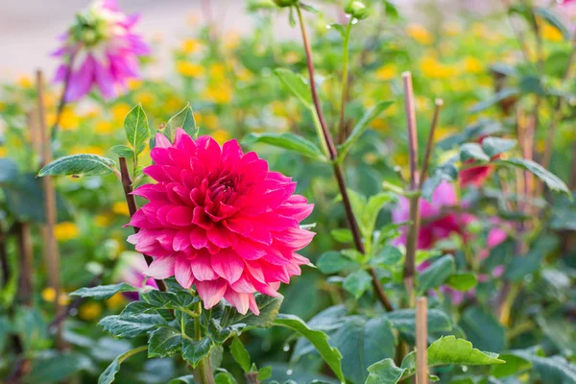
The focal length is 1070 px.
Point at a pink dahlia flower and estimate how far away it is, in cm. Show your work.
Location: (219, 222)
Endpoints: (150, 166), (288, 277)
Size in pixels = sqrt((288 - 150)^2 + (277 - 166)^2) = 177 px
True size: about 13.7 cm
Depth = focal length * true size / size in pixels = 1070 * 13.7 / 177 = 82.8 cm
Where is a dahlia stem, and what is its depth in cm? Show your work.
Location: (336, 163)
Endpoints: (296, 8), (388, 310)
Size in pixels = sqrt((388 - 296)^2 + (310 - 8)^2) = 316 px
True size: about 29.8 cm
Depth = focal length * true size / size in pixels = 1070 * 29.8 / 316 = 100.9 cm
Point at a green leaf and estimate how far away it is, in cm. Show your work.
Location: (287, 143)
Endpoints: (248, 134), (325, 157)
Size in pixels = sqrt((325 - 248)^2 + (157 - 134)^2) = 80 px
True size: about 7.5 cm
Depth = focal length * true size / size in pixels = 1070 * 7.5 / 80 = 100.3 cm
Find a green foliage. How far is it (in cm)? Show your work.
Location: (80, 166)
Endpoints: (38, 172), (115, 163)
Size in pixels = sqrt((115 - 38)^2 + (172 - 163)^2) = 78 px
True size: about 6.0 cm
Depth = focal length * true size / size in pixels = 1070 * 6.0 / 78 = 82.3 cm
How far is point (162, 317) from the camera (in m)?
0.880
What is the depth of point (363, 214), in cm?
107.4
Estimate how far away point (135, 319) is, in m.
0.861
